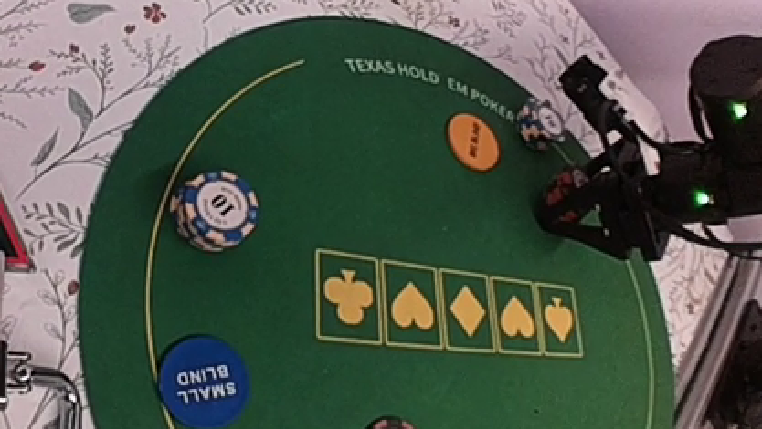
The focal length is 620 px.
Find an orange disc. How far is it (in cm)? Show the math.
Location: (474, 145)
Edge pixels: (450, 119), (494, 163)
Size in pixels = √((494 - 450)² + (163 - 119)²) = 62 px
Physical size ≈ 4.9 cm
Depth = focal length × physical size / size in pixels = 620 × 4.9 / 62 = 49.0 cm
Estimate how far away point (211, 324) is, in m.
0.326
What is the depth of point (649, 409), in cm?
44.2
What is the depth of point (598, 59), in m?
0.641
